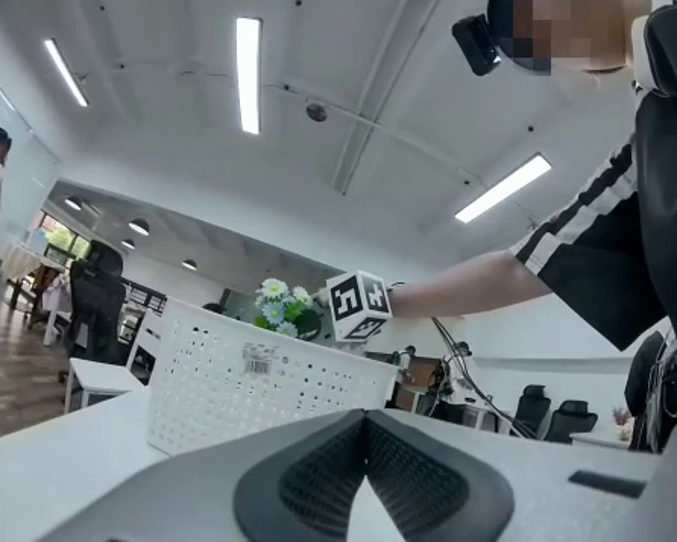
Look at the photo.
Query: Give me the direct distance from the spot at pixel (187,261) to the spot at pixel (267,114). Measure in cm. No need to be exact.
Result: The distance is about 486 centimeters.
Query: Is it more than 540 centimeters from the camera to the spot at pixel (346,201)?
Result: No
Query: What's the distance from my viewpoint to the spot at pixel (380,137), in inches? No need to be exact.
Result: It's about 99 inches away.
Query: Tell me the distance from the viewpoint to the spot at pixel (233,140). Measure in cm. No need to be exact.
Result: Its depth is about 342 centimeters.
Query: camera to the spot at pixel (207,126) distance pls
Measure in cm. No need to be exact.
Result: I'd estimate 324 centimeters.
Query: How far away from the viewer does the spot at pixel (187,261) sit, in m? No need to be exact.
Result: 5.96 meters.
